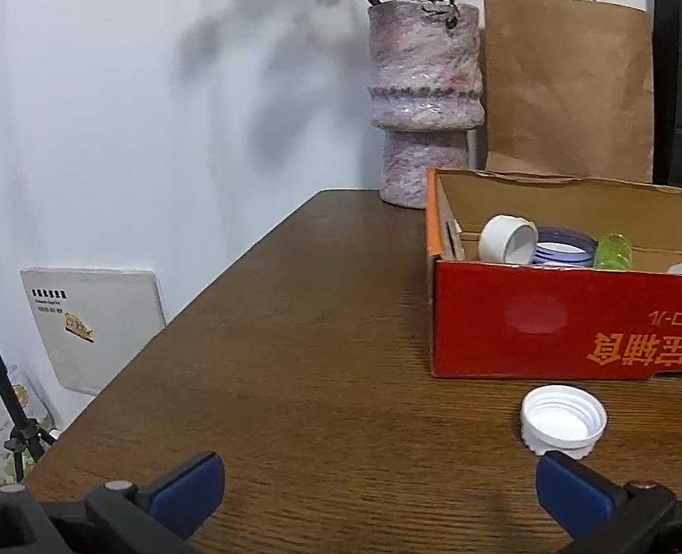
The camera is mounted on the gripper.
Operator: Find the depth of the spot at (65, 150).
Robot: By my estimate, the spot at (65, 150) is 81.6 centimeters from the camera.
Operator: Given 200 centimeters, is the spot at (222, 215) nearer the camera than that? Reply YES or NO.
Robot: YES
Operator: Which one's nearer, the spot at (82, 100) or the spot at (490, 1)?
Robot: Of the spot at (82, 100) and the spot at (490, 1), nearest the camera position is the spot at (490, 1).
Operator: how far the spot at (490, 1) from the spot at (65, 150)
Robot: distance from the spot at (490, 1) to the spot at (65, 150) is roughly 77.0 centimeters
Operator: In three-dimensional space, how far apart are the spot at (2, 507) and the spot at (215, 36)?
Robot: The real-world distance between the spot at (2, 507) and the spot at (215, 36) is approximately 72.3 centimeters.
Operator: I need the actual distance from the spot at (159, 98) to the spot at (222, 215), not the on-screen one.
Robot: Measured point to point, the spot at (159, 98) and the spot at (222, 215) are 22.7 centimeters apart.
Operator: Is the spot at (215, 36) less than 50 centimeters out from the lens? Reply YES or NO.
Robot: NO
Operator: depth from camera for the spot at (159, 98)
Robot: Looking through the camera, the spot at (159, 98) is about 72.4 centimeters away.
